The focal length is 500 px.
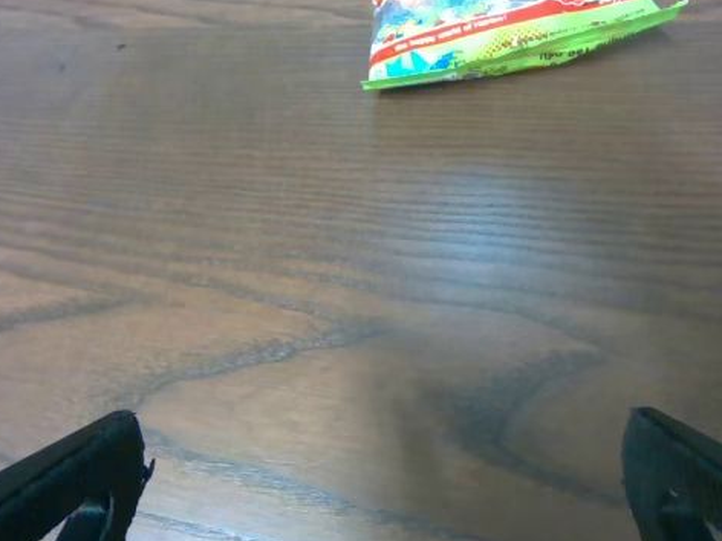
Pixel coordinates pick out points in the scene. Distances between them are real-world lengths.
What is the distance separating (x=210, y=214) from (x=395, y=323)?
0.103 meters

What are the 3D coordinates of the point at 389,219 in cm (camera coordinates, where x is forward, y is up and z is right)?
(21.5, 2.2, 1.2)

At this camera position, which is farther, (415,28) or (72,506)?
(415,28)

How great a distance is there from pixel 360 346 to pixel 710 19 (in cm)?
23.5

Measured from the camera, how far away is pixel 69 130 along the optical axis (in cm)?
27.6

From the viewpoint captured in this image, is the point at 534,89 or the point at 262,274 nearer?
the point at 262,274

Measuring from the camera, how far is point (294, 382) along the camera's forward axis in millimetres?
189

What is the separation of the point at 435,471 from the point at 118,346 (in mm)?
138

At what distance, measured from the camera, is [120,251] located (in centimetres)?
23.2

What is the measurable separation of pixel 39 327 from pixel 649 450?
23.4 cm

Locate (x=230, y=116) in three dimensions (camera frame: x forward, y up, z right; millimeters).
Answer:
(260, 80, -68)

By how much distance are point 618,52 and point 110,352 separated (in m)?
0.271

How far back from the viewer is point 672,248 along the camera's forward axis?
188 millimetres

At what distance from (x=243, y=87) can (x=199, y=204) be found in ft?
0.247

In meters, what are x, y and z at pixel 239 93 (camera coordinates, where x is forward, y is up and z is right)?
(0.266, 0.094, -0.065)

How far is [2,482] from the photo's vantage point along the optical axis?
0.220 ft

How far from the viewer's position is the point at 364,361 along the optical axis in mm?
188

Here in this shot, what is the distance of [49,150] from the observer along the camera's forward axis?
0.887ft

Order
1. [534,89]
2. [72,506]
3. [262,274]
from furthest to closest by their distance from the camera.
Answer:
[534,89] → [262,274] → [72,506]

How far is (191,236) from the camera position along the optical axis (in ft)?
0.751

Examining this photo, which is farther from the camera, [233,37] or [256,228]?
[233,37]

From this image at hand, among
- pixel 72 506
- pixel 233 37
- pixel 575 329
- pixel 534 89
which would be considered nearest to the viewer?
pixel 72 506

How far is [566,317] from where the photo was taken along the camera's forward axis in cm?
18.3
